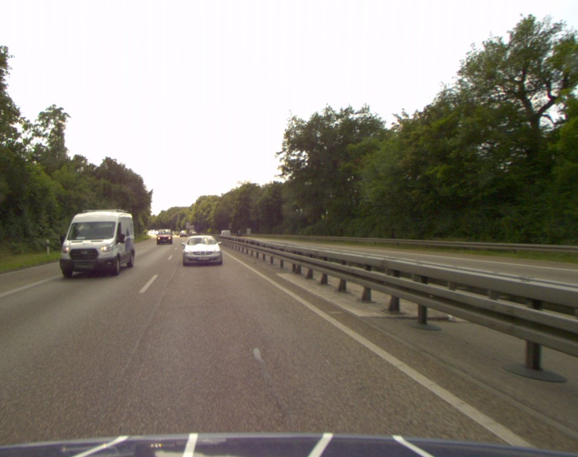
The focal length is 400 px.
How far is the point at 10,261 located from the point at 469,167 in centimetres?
2877

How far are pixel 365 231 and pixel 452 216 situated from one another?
48.1 ft

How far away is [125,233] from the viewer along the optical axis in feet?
49.0

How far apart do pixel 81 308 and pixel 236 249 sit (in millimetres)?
23756

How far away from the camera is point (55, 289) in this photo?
34.5 feet

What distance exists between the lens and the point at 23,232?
76.8ft

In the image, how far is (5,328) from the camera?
6.13 metres

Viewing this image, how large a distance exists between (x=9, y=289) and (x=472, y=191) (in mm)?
29349

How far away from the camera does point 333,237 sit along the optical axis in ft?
166

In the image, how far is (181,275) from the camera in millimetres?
14197

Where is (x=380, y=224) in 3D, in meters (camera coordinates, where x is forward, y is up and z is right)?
(44.36, 0.33, 8.70)

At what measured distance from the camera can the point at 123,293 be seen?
1005 cm

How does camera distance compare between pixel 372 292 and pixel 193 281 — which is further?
pixel 193 281

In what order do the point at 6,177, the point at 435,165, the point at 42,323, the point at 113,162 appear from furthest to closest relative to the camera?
the point at 113,162
the point at 435,165
the point at 6,177
the point at 42,323

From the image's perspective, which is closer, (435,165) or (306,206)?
(435,165)

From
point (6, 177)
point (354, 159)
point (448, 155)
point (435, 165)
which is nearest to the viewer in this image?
point (6, 177)

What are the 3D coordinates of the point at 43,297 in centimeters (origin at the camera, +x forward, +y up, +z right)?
(926, -183, -646)

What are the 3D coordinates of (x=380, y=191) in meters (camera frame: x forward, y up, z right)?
(38.45, 3.31, 7.43)

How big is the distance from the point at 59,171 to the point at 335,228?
36.0m

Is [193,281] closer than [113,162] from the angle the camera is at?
Yes

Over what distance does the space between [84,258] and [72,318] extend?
612 centimetres

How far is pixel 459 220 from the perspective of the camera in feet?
111

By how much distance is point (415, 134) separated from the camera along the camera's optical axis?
36.0m
